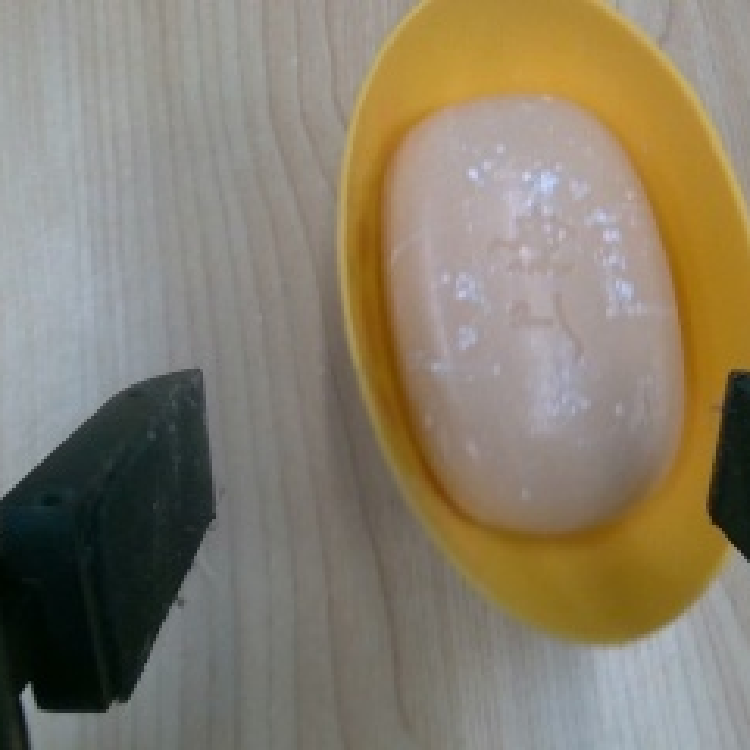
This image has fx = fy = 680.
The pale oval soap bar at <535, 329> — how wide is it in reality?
5.5 centimeters.
